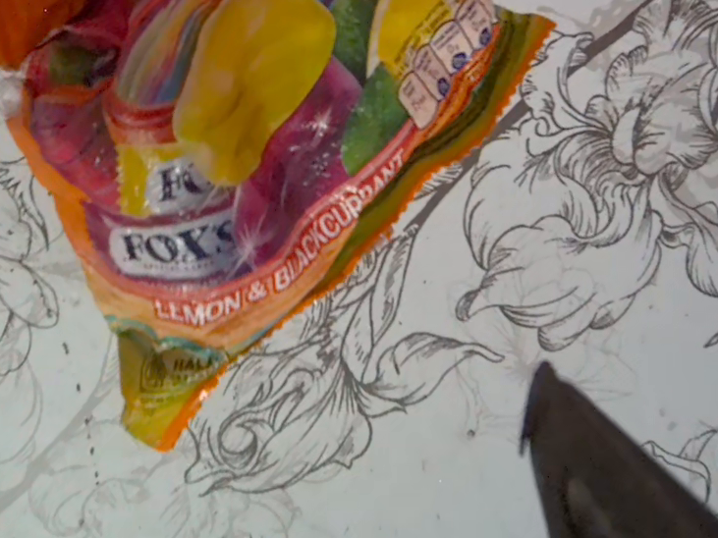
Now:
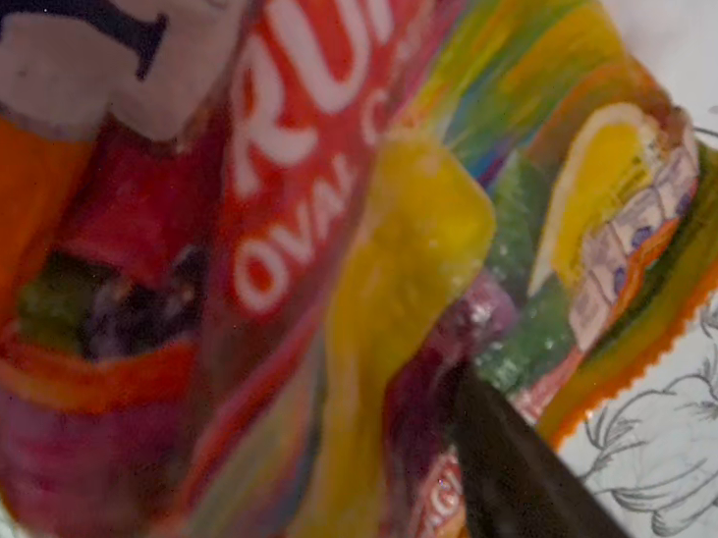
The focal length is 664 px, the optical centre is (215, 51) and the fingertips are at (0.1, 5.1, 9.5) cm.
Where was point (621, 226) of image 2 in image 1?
[439, 49]
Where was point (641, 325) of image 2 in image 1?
[474, 128]
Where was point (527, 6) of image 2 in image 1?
out of view
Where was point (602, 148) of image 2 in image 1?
out of view
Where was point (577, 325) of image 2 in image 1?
[408, 104]
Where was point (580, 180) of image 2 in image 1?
[394, 5]
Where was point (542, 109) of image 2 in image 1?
out of view
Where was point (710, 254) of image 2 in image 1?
[511, 75]
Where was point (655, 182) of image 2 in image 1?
[456, 17]
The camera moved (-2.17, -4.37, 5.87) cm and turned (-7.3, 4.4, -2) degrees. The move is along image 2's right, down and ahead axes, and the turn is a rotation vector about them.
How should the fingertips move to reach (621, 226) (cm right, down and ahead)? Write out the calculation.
Match in image 1: (439, 49)
Lens distortion: small
Corrected for the turn = (439, 49) rotated by (7.3, -4.4, 2) degrees = (386, -28)
Disparity in y = -28 - 226 = -254 px
Pixels from centre = -28 - 51 = -79 px
Depth = (focal length × move down - pixels from centre × move ahead) / disparity = (664 × (-4.37) - (-79) × 5.87) / (-254) = (-2901.68 - (-463.73)) / (-254) = -2437.95 / (-254) = 9.6 cm
Right of the camera = (x - centre x) × depth / focal length = (621 - 215) × 9.6 / 664 = 5.9 cm
Down from the camera = (y - centre y) × depth / focal length = (226 - 51) × 9.6 / 664 = 2.5 cm
Offset = (right, down, depth) - fingertips = (5.9, 2.5, 9.6) - (0.1, 5.1, 9.5) = (5.8, -2.6, 0.1) cm
Between the fingers? no
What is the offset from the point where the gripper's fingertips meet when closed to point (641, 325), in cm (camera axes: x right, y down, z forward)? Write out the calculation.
Match in image 1: (474, 128)
Lens distortion: small
Corrected for the turn = (474, 128) rotated by (7.3, -4.4, 2) degrees = (414, 50)
Disparity in y = 50 - 325 = -275 px
Pixels from centre = 50 - 51 = -1 px
Depth = (focal length × move down - pixels from centre × move ahead) / disparity = (664 × (-4.37) - (-1) × 5.87) / (-275) = (-2901.68 - (-5.87)) / (-275) = -2895.81 / (-275) = 10.5 cm
Right of the camera ≈ 6.8 cm
Down from the camera ≈ 4.0 cm
Offset = (right, down, depth) - fingertips = (6.8, 4.0, 10.5) - (0.1, 5.1, 9.5) = (6.7, -1.1, 1.0) cm
Between the fingers? no
